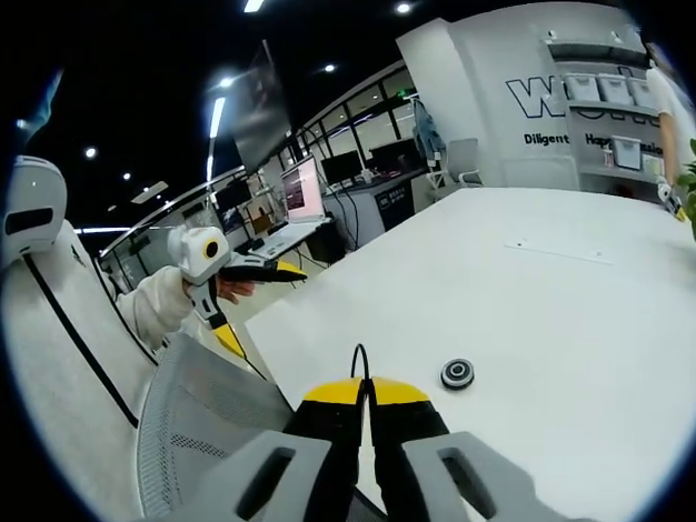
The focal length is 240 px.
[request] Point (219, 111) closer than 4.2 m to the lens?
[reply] yep
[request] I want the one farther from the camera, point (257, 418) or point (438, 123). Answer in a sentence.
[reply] Of point (257, 418) and point (438, 123), the camera is farther from point (438, 123).
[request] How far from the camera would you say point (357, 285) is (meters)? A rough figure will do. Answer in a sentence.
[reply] Along the camera's viewing axis, point (357, 285) is 0.57 m out.
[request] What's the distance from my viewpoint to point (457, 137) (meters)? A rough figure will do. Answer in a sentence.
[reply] From where the picture was taken, point (457, 137) is about 2.07 m away.
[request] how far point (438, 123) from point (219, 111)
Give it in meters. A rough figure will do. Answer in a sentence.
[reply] Point (438, 123) and point (219, 111) sit about 2.70 m from each other.
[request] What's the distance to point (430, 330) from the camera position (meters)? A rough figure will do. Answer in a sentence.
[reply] The camera is separated from point (430, 330) by 0.36 m.
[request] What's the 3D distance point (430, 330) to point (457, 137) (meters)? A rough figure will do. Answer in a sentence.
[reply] Going straight from point (430, 330) to point (457, 137) covers 2.47 m.
